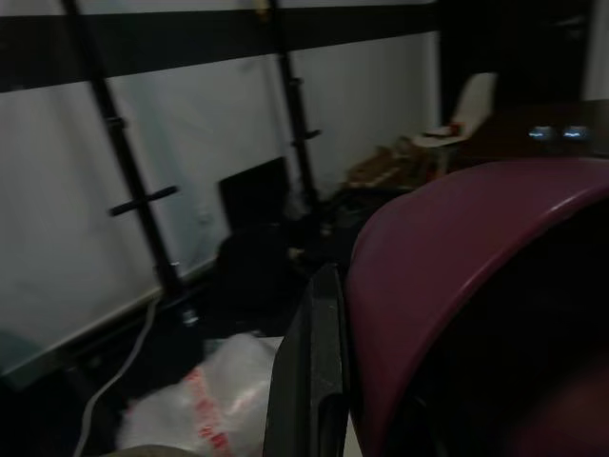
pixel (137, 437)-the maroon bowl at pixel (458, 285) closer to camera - The maroon bowl at pixel (458, 285)
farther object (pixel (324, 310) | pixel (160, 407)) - Pixel (160, 407)
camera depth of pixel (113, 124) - 128.5 centimetres
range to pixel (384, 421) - 6.0 centimetres
